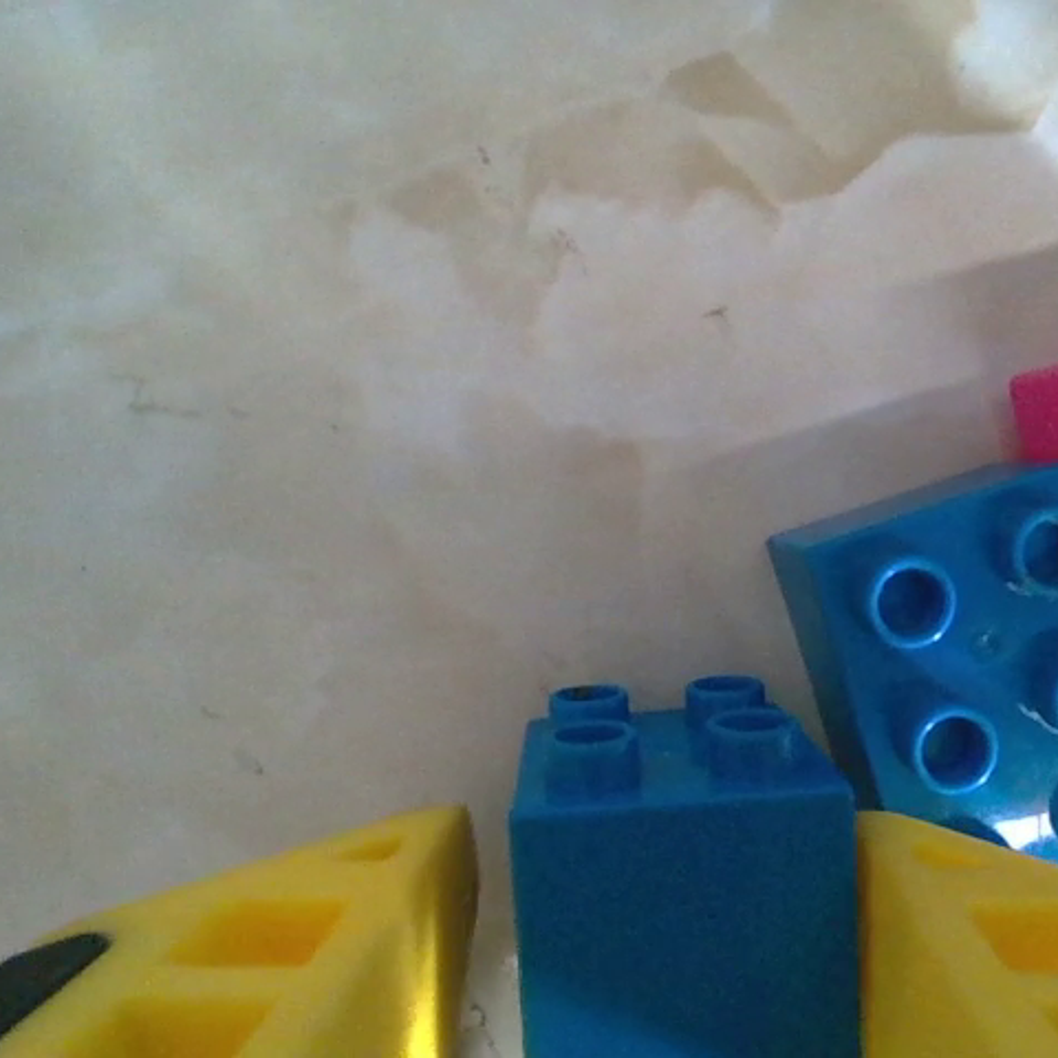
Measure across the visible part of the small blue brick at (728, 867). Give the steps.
Actual span ≈ 3.2 cm
Edges: (512, 870), (856, 866)
Apparent span = √((856 − 512)² + (870 − 866)²) = 344 px
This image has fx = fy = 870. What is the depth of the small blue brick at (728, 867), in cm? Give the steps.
Distance from the camera = focal length × actual span ÷ apparent span = 870 × 3.2 ÷ 344 = 8.1 cm
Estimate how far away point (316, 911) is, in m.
0.070
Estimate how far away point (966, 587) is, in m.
0.090
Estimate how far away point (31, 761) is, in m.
0.103
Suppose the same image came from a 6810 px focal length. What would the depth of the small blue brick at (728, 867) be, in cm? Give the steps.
Distance from the camera = focal length × actual span ÷ apparent span = 6810 × 3.2 ÷ 344 = 63.3 cm
